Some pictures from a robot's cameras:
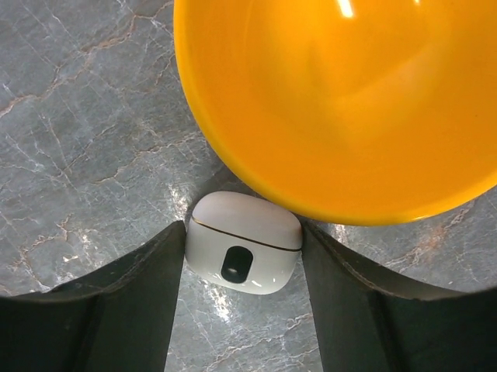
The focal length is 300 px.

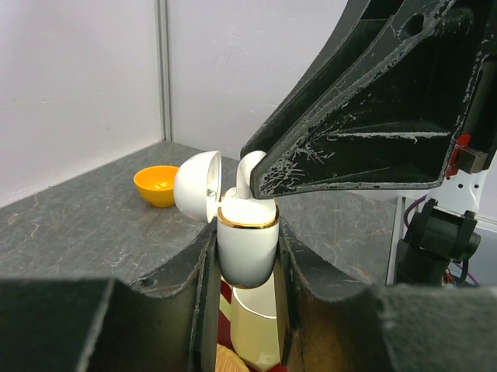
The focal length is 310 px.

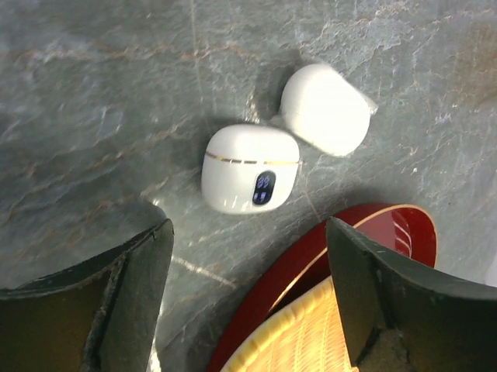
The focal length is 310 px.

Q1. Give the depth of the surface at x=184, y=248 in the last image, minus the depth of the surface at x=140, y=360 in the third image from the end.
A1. 77 mm

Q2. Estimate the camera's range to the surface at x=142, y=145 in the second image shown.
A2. 934 mm

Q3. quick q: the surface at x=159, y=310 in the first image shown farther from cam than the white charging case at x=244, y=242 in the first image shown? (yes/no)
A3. No

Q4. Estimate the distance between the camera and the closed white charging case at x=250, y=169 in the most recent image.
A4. 142 mm

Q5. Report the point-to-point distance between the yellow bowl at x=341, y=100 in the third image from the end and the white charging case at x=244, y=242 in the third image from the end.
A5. 73 mm

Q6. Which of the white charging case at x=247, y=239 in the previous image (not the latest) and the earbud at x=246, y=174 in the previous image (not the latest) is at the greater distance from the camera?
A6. The earbud

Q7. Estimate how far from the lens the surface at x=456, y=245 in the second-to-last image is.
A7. 412 mm

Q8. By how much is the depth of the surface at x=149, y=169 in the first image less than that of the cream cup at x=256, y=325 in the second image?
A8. 143 mm

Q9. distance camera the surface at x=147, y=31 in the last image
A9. 119 mm

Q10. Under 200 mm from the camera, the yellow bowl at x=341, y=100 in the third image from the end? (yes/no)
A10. Yes

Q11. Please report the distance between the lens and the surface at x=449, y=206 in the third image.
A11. 386 mm

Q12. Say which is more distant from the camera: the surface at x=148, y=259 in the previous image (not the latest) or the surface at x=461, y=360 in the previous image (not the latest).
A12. The surface at x=148, y=259 in the previous image (not the latest)

